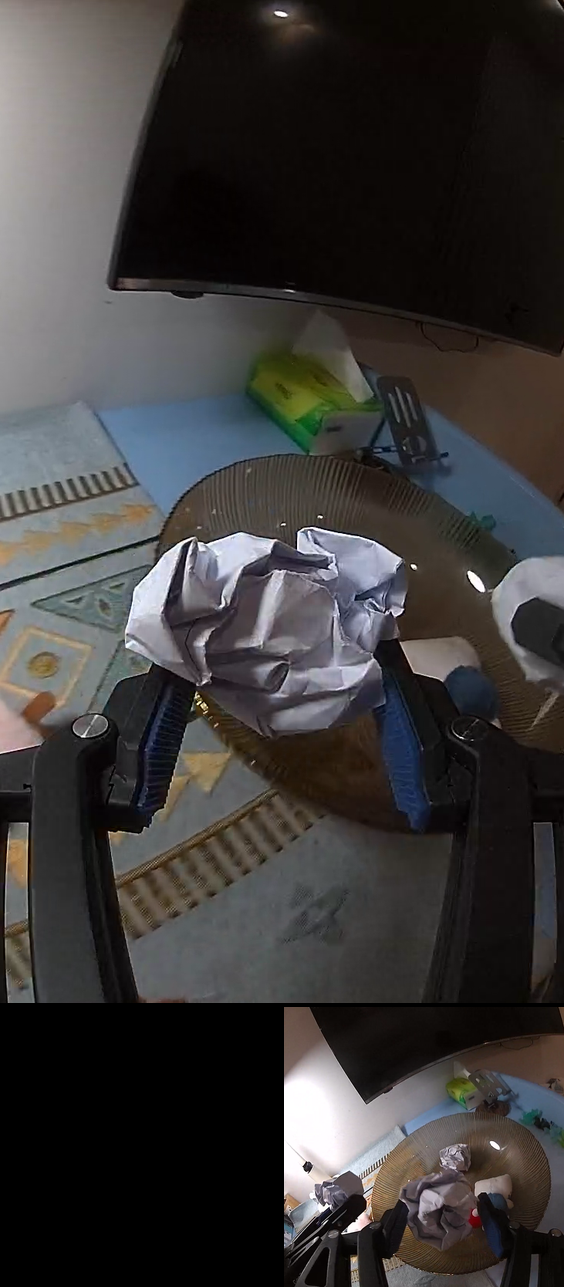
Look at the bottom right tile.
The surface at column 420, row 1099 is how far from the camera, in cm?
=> 46.5
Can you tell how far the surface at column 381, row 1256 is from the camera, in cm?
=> 5.6
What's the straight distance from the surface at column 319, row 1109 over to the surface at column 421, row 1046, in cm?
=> 34.4
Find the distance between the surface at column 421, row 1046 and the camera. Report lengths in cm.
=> 28.7
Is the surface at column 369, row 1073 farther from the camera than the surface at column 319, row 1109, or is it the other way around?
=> surface at column 319, row 1109
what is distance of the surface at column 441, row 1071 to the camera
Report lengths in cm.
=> 43.3
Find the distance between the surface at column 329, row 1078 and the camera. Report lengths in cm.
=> 33.5
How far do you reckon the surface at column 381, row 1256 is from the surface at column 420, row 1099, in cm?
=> 45.7
